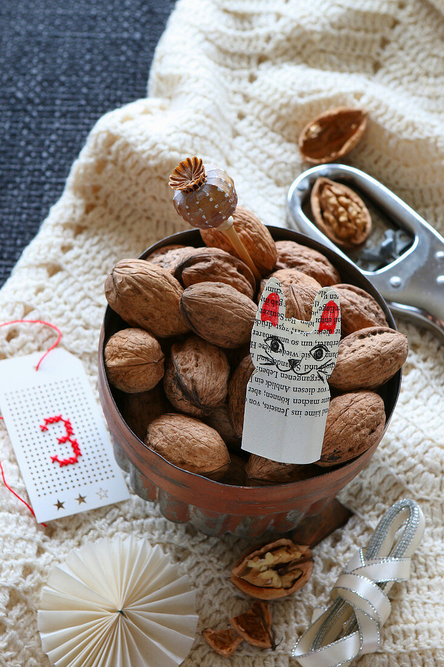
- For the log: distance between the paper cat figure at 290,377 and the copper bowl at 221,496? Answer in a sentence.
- The copper bowl at 221,496 lies at a distance from the paper cat figure at 290,377 of about 6.3 centimetres.
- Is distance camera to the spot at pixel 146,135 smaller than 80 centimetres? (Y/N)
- Y.
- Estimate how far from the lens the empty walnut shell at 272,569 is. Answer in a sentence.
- Along the camera's viewing axis, the empty walnut shell at 272,569 is 48.0 centimetres out.
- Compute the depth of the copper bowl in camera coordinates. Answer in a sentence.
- Measured from the camera, the copper bowl is 42.1 centimetres away.
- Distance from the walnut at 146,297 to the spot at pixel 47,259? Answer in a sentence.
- The direct distance between the spot at pixel 47,259 and the walnut at 146,297 works out to 16.1 centimetres.
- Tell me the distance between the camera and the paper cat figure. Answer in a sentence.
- In camera coordinates, the paper cat figure has a depth of 40.2 centimetres.
